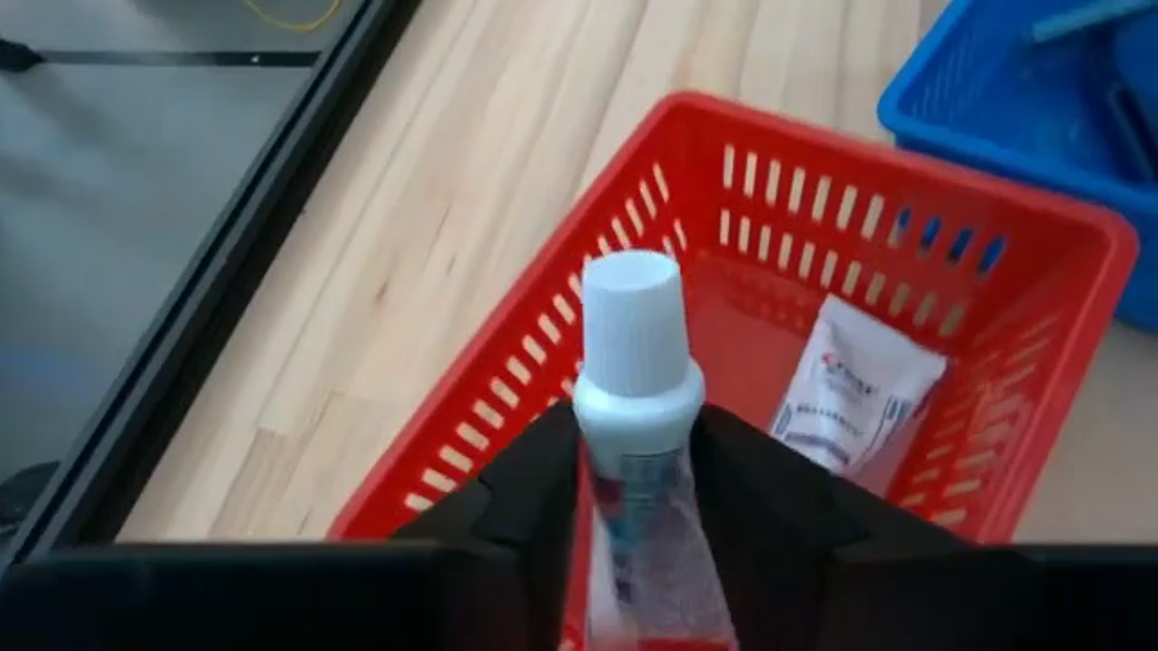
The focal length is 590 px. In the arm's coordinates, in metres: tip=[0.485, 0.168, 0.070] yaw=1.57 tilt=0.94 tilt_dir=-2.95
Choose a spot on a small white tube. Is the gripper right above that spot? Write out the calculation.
Small white tube: pixel (632, 434)
Spot straight below the gripper: (638, 432)
Offset right in the image ≈ 0.003 m
Offset up in the image ≈ -0.008 m
Image right, in the arm's axes = (cos(yaw), sin(yaw)) = (cos(1.57), sin(1.57)) = (0.001, 1.000)
Image up, in the arm's axes = (-sin(yaw), cos(yaw)) = (-1.000, 0.001)
Move = offset right * image right + offset up * image up = 0.003 * (0.001, 1.000) + (-0.008) * (-1.000, 0.001) = (0.008, 0.003) m
New position = tip + move = (0.485, 0.168) + (0.008, 0.003) = (0.493, 0.171) m
Length of the move = sqrt(0.008^2 + 0.003^2) = 0.009 m
Lined up (within 0.02 m)? 0.009 < 0.02, so yes
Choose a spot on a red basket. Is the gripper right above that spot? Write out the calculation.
Red basket: pixel (941, 235)
Spot straight below the gripper: (638, 432)
Offset right in the image ≈ 0.073 m
Offset up in the image ≈ 0.051 m
Image right, in the arm's axes = (cos(yaw), sin(yaw)) = (cos(1.57), sin(1.57)) = (0.001, 1.000)
Image up, in the arm's axes = (-sin(yaw), cos(yaw)) = (-1.000, 0.001)
Move = offset right * image right + offset up * image up = 0.073 * (0.001, 1.000) + 0.051 * (-1.000, 0.001) = (-0.051, 0.073) m
New position = tip + move = (0.485, 0.168) + (-0.051, 0.073) = (0.434, 0.241) m
Length of the move = sqrt((-0.051)^2 + 0.073^2) = 0.089 m
Lined up (within 0.02 m)? 0.089 >= 0.02, so no
